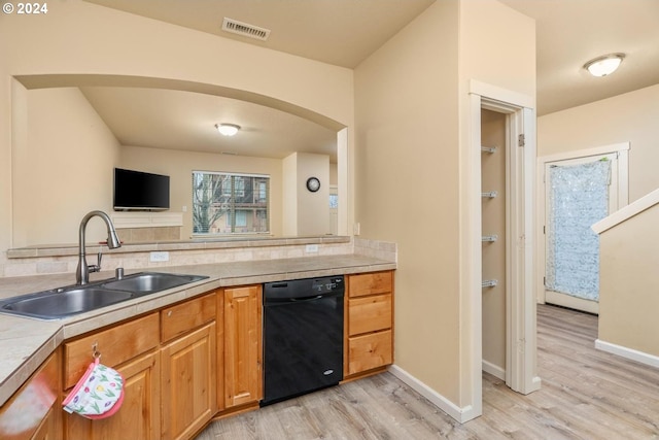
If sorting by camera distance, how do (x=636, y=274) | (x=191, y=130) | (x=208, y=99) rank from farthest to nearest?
(x=191, y=130), (x=208, y=99), (x=636, y=274)

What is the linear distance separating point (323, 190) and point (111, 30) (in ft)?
17.2

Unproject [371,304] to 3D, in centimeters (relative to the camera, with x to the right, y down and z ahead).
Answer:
(32, 64, 234)

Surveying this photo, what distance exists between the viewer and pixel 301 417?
1.90m

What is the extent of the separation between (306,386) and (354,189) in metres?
1.70

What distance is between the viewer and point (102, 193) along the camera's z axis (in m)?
4.74

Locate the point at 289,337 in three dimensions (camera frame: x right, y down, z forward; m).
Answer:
(-0.26, 0.77, 2.02)

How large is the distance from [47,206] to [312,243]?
253 centimetres

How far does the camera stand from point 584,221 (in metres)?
3.82

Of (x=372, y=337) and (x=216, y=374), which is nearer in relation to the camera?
(x=216, y=374)

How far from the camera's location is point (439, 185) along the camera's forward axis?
199 centimetres

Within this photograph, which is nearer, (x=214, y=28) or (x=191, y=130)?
(x=214, y=28)

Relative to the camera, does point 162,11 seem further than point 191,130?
No

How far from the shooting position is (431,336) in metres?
2.08

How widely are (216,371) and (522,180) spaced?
92.5 inches

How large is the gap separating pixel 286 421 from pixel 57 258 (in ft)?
5.82

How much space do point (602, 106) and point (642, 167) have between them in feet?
2.81

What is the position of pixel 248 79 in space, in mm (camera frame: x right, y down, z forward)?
(-644, -1116, 2445)

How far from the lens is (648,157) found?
3324mm

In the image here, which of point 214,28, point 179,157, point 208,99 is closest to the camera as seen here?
point 214,28

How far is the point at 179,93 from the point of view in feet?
11.6

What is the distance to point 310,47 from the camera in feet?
8.25

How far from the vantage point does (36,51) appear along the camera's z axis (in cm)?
189
